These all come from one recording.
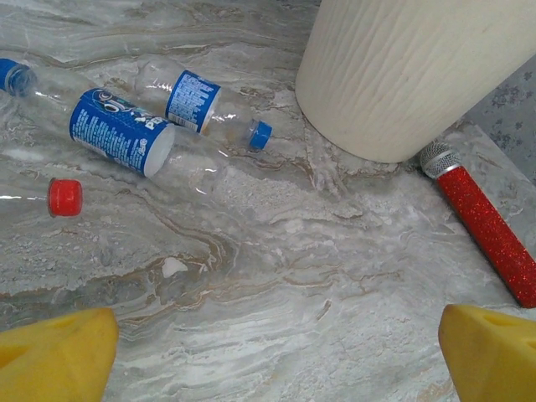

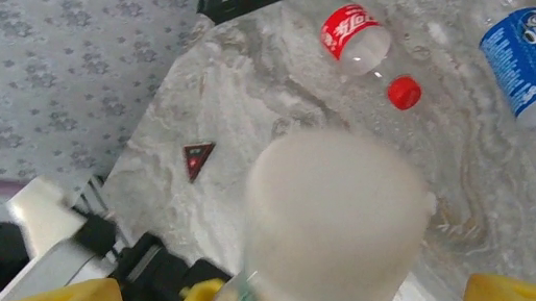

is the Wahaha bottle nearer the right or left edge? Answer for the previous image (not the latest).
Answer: left
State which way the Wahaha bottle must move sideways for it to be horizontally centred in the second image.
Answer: left
